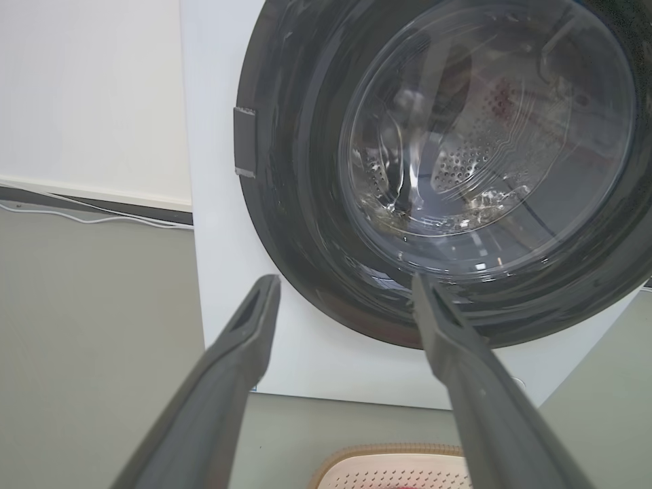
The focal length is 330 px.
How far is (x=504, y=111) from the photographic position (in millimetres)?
325

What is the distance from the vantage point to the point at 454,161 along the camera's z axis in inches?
14.05

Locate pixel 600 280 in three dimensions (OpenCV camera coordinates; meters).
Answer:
(0.315, 0.042, 0.352)

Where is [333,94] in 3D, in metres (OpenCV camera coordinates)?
(0.006, -0.133, 0.288)

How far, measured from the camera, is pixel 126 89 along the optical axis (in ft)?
3.018

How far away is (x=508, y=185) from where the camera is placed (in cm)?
37.2

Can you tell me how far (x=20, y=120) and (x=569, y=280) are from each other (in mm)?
1406

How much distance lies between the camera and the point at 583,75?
28.7 centimetres

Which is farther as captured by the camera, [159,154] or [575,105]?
[159,154]

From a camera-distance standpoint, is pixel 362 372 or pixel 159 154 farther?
pixel 159 154

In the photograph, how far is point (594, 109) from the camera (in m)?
0.304

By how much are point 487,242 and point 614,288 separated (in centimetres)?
15.1

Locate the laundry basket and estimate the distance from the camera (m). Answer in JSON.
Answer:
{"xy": [387, 464], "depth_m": 0.407}

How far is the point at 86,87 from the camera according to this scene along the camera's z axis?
3.030ft

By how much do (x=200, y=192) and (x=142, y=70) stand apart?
2.489 ft

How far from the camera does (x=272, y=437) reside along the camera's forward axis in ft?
1.681

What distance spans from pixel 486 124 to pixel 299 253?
243mm

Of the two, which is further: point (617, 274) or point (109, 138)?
point (109, 138)
